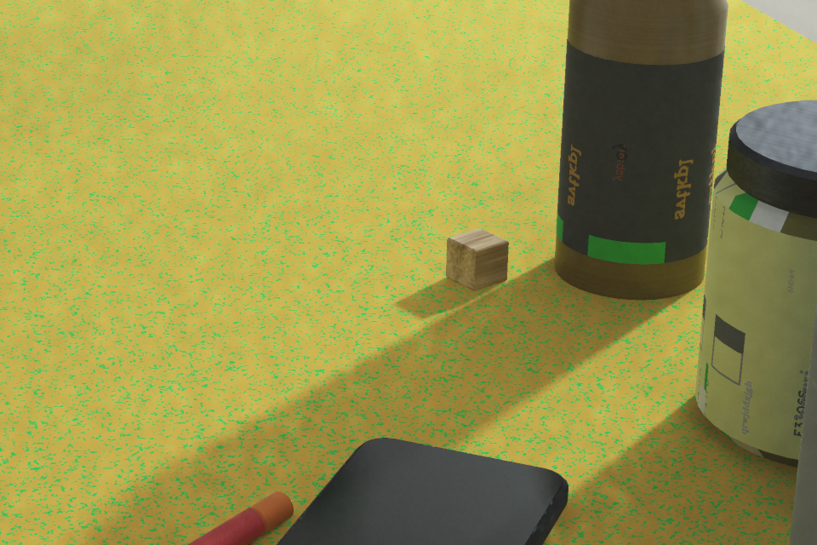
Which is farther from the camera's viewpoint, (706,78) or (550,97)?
(550,97)

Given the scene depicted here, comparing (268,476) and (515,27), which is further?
(515,27)

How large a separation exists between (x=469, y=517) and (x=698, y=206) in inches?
8.36

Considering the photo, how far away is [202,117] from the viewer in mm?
952

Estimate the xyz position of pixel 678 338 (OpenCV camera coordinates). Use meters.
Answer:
(0.100, 0.024, 0.740)

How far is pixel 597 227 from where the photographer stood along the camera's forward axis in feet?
2.506

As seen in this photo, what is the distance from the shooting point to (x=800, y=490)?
19.07 inches

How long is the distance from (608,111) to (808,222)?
0.143 metres

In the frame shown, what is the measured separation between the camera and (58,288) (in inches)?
30.24

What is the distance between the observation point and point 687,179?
2.479ft

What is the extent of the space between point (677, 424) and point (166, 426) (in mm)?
172

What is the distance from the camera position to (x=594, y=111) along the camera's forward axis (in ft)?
2.455

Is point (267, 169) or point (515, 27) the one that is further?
point (515, 27)

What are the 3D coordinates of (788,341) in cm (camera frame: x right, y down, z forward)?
(11.9, 2.2, 63.1)

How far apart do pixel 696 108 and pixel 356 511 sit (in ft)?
0.754

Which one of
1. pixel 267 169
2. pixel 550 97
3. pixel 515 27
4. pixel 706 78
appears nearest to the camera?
pixel 706 78

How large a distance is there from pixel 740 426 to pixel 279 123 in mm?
360

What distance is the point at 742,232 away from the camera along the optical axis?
63.2cm

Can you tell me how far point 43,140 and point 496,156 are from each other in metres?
0.207

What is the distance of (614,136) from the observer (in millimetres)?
747

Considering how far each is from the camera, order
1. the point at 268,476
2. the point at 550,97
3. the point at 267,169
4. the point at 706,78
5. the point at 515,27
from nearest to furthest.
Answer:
1. the point at 268,476
2. the point at 706,78
3. the point at 267,169
4. the point at 550,97
5. the point at 515,27

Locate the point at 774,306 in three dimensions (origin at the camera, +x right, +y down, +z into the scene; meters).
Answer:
(0.115, 0.011, 0.630)

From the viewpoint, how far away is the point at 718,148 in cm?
93.0
